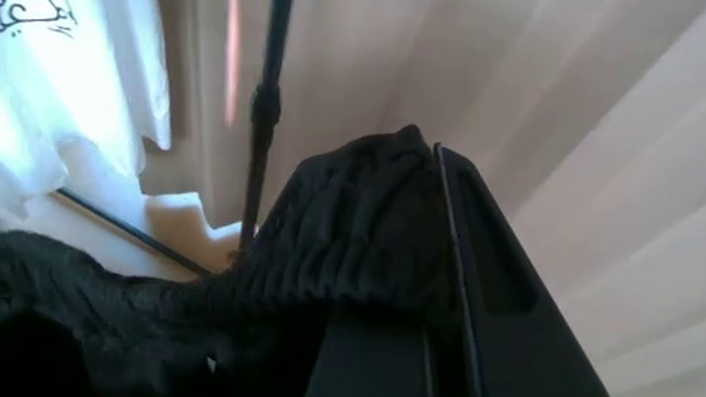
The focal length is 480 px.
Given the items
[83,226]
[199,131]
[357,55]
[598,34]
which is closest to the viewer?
[598,34]

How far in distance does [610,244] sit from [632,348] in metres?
0.338

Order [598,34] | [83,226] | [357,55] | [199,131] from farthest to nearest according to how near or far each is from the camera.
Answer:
[83,226] > [199,131] > [357,55] > [598,34]

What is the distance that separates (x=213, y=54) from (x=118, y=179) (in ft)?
2.325

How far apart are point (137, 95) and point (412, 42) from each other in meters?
0.490

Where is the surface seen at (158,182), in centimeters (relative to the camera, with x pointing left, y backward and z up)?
(49.3, -126.5, 4.3)

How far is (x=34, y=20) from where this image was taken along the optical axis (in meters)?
0.729

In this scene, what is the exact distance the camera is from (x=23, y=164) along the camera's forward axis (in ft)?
2.906

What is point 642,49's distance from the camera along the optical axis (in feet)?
1.706

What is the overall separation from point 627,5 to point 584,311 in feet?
2.050

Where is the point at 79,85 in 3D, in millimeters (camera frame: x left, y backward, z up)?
(449, -817, 187)

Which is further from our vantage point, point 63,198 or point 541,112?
point 63,198

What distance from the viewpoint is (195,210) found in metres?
1.382

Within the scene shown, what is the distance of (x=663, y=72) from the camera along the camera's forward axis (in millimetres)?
524

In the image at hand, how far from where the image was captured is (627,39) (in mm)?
520

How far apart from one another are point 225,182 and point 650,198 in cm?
87.8

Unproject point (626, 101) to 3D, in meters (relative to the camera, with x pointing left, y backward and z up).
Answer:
(-0.337, -0.568, 0.119)

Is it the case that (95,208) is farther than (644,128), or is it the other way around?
(95,208)

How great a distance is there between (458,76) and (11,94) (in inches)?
26.42

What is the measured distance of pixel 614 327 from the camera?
3.042 feet

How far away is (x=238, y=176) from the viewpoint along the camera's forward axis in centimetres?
114.4

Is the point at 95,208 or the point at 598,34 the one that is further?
the point at 95,208

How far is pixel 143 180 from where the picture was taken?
1.249m
